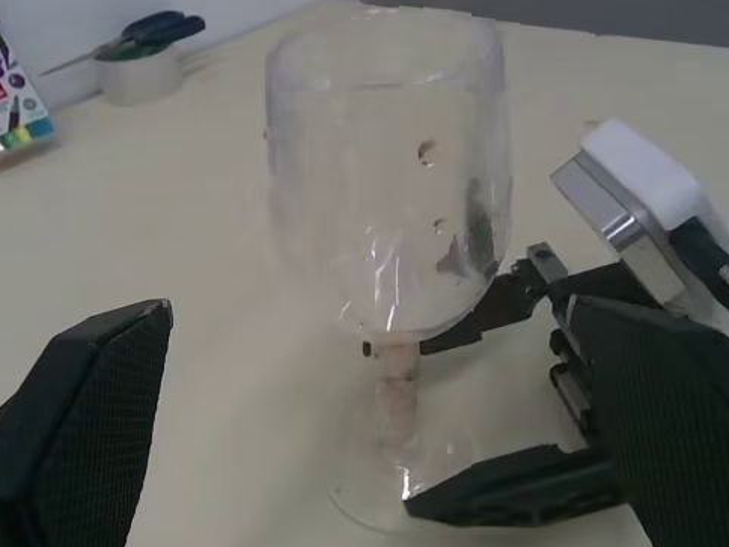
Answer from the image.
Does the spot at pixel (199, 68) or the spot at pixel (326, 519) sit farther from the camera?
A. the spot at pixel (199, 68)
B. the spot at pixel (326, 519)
A
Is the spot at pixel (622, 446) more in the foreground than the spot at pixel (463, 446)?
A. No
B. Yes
B
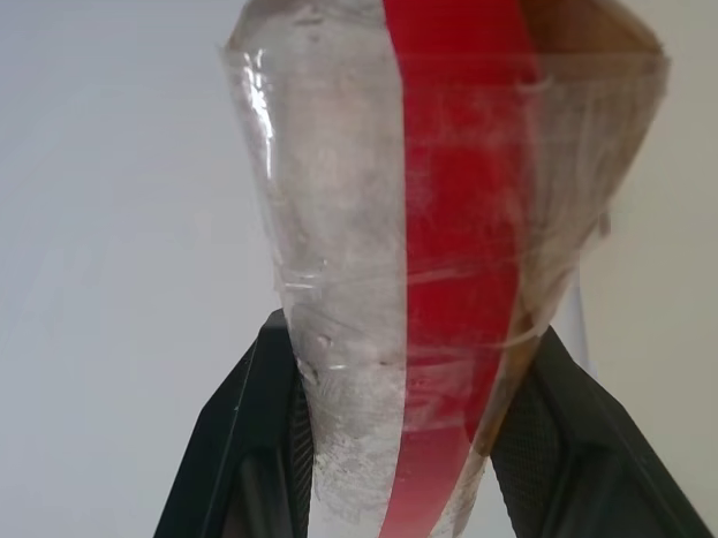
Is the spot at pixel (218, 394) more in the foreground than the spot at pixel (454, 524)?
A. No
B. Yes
B
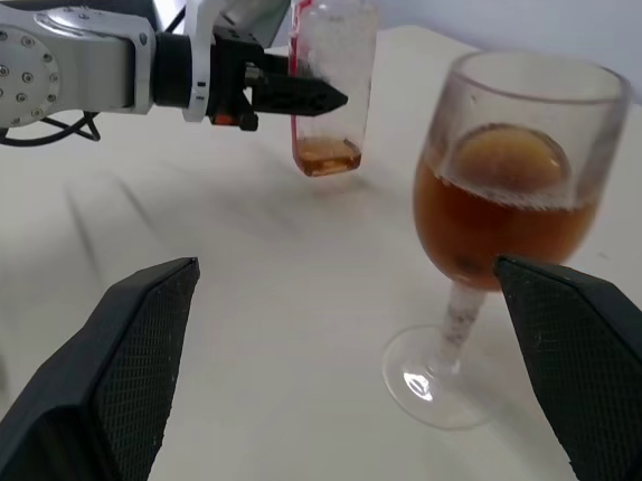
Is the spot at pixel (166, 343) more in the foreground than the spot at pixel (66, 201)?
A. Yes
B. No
A
